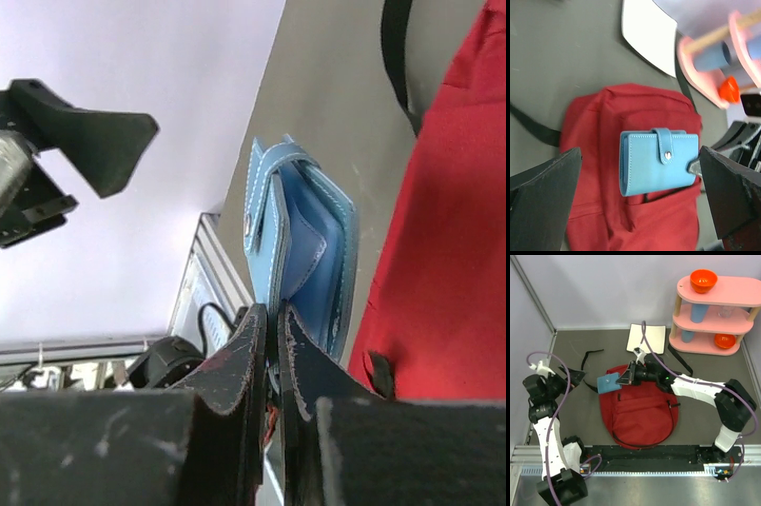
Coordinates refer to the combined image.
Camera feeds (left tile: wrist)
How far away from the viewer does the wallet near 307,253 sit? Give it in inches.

About 5.6 inches

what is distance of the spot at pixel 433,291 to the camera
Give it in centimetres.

About 18.0 centimetres

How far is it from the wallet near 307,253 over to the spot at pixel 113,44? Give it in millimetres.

About 472 millimetres

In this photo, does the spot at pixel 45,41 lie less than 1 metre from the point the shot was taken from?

Yes

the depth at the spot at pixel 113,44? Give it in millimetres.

About 500 millimetres

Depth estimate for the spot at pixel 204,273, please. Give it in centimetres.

About 66.9 centimetres

